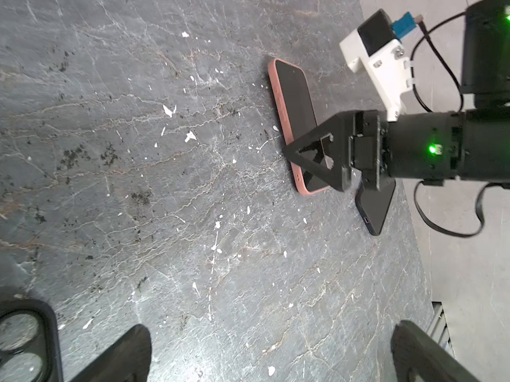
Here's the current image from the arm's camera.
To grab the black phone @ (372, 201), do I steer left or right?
right
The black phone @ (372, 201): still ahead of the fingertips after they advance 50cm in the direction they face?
no
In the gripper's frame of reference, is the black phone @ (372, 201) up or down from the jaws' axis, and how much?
down by 11.6cm
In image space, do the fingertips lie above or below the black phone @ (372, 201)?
below
